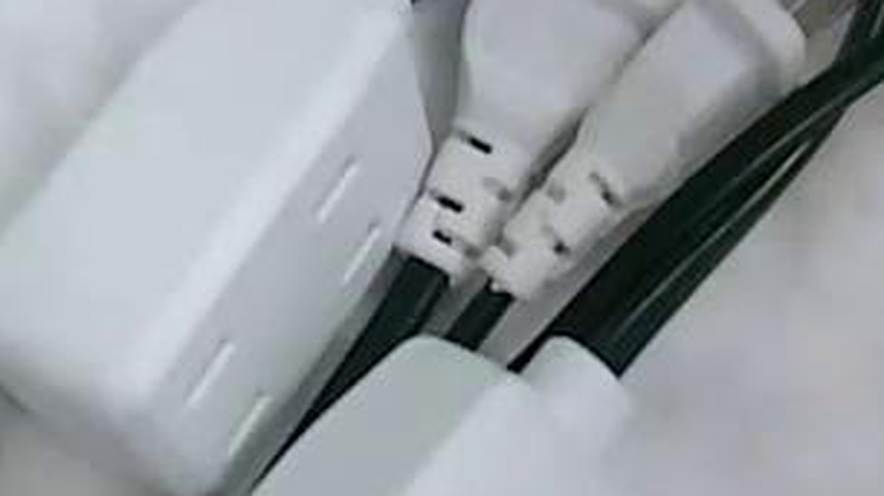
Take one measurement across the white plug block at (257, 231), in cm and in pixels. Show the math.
True size ≈ 3.1 cm
Opposite edges: (105, 110), (352, 307)
Size in pixels = sqrt((352 - 105)^2 + (307 - 110)^2) = 316 px
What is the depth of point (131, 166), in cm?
11.4
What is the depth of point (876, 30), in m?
0.144
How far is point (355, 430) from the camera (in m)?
0.115
